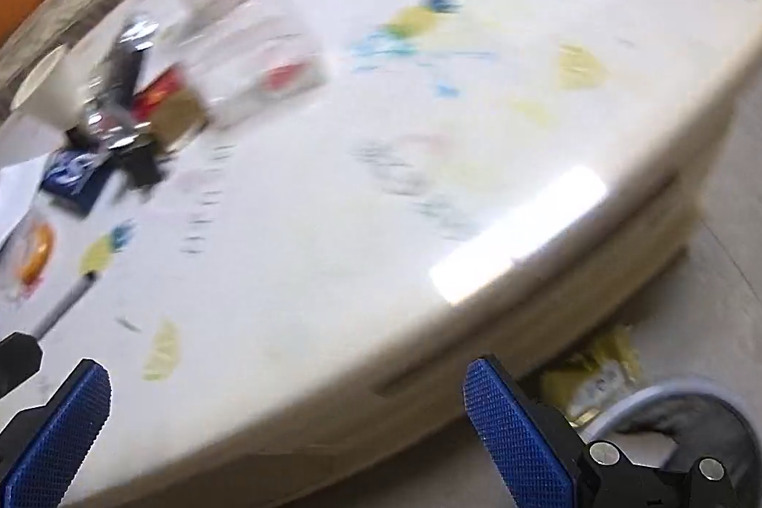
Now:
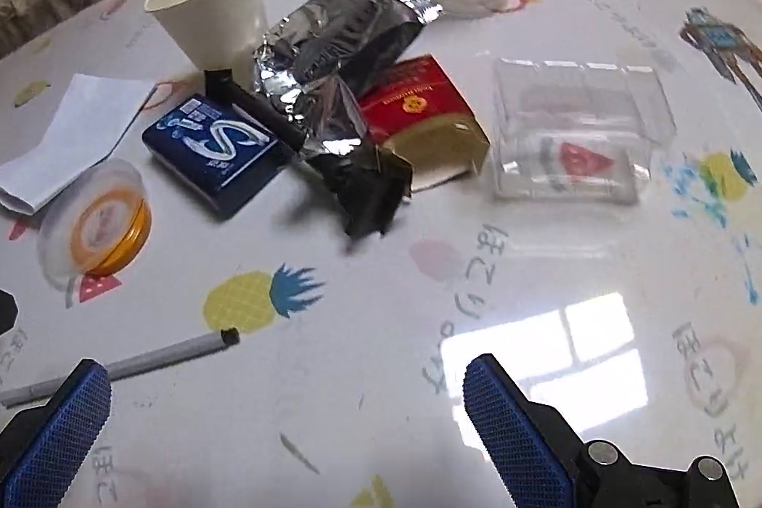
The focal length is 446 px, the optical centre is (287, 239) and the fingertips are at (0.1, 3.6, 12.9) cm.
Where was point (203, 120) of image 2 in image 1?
[66, 162]
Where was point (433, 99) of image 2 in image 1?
[168, 89]
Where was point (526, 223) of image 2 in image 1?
[245, 133]
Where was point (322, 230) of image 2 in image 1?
[132, 195]
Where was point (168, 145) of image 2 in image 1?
[52, 186]
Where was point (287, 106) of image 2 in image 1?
[99, 133]
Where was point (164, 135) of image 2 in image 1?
[49, 181]
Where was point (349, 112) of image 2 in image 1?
[123, 120]
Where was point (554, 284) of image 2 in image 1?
[261, 162]
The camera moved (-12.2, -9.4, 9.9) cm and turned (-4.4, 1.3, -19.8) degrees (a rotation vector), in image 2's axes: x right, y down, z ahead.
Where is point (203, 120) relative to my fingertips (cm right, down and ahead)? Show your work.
Same point in image 1: (66, 162)
Lens distortion: too large to triangulate
Estimated depth ≈ 26.9 cm
Right of the camera ≈ -5.2 cm
Down from the camera ≈ -7.5 cm
From the fingertips = (right, down, depth) - fingertips = (-5.2, -7.5, 26.9) - (0.1, 3.6, 12.9) = (-5.3, -11.1, 14.0) cm
Would closing now pinch that exact spot? no
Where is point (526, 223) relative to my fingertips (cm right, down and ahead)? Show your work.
Same point in image 1: (245, 133)
Lens distortion: too large to triangulate
Estimated depth ≈ 19.4 cm
Right of the camera ≈ 11.6 cm
Down from the camera ≈ -0.8 cm
From the fingertips = (right, down, depth) - fingertips = (11.6, -0.8, 19.4) - (0.1, 3.6, 12.9) = (11.5, -4.4, 6.5) cm
Would closing now pinch that exact spot? no
